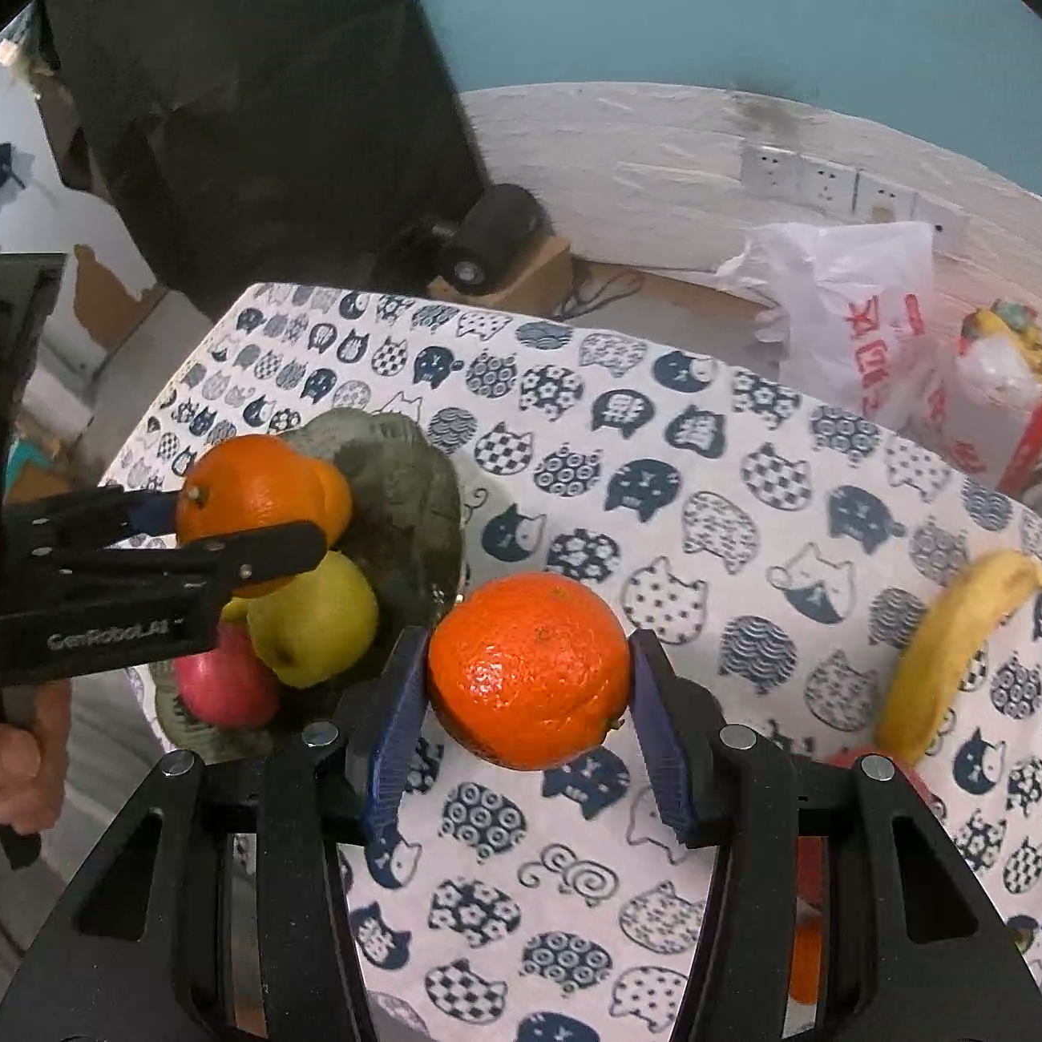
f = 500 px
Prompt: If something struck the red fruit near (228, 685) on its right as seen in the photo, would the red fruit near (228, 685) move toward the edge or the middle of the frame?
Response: The edge

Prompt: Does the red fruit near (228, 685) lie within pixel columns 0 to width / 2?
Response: Yes

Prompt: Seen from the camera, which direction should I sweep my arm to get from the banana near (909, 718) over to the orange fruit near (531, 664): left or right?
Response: Left

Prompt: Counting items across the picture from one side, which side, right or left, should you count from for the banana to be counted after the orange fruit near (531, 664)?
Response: Left

